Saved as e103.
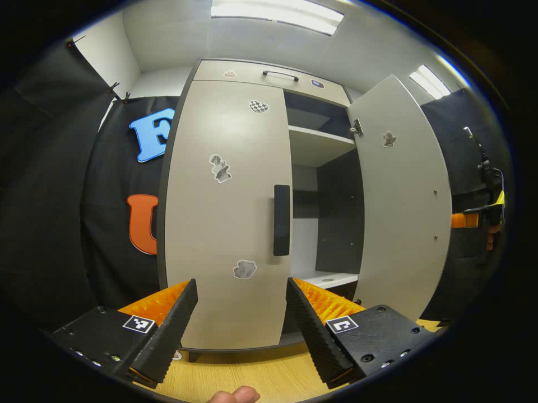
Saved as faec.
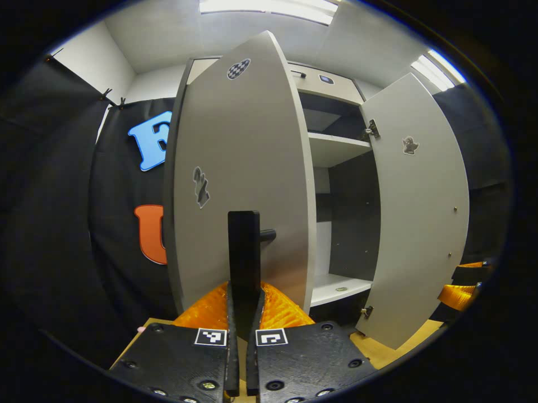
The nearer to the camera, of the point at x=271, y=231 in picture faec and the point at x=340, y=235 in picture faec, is the point at x=271, y=231 in picture faec.
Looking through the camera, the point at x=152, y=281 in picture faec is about 55.2 centimeters away.
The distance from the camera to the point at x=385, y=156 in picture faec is 33.9 centimeters.
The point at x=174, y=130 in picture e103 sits 29.0 centimeters from the camera.
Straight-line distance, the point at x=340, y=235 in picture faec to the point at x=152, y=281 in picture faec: 75.5 centimeters.
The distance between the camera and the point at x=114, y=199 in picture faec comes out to 54.5 centimeters.
